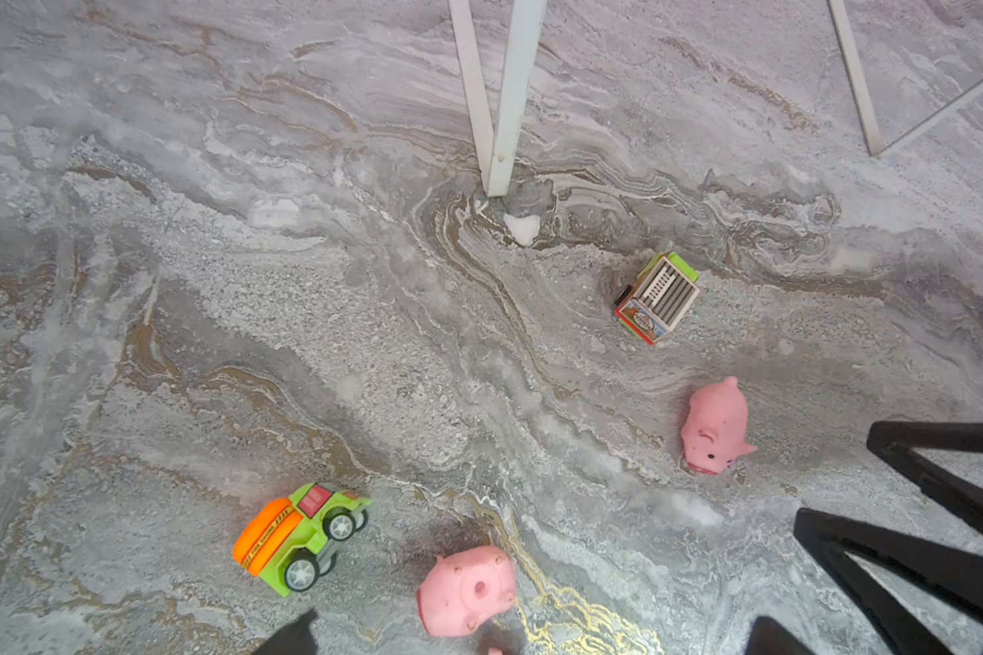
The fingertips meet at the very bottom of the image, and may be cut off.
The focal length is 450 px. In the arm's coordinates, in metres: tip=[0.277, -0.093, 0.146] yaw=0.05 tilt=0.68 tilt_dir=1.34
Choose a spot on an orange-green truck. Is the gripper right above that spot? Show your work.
Orange-green truck: pixel (299, 538)
Where the gripper would land: (477, 551)
Offset right in the image ≈ -0.075 m
Offset up in the image ≈ 0.009 m
Image right, in the arm's axes = (cos(yaw), sin(yaw)) = (cos(0.05), sin(0.05)) = (0.999, 0.050)
Image up, in the arm's axes = (-sin(yaw), cos(yaw)) = (-0.050, 0.999)
Move = offset right × image right + offset up × image up = -0.075 × (0.999, 0.050) + 0.009 × (-0.050, 0.999) = (-0.075, 0.005) m
Goal = tip + move = (0.277, -0.093) + (-0.075, 0.005) = (0.202, -0.088) m
Length of the move = √((-0.075)² + 0.005²) = 0.075 m
Lined up (within 0.02 m)? 0.075 ≥ 0.02, so no
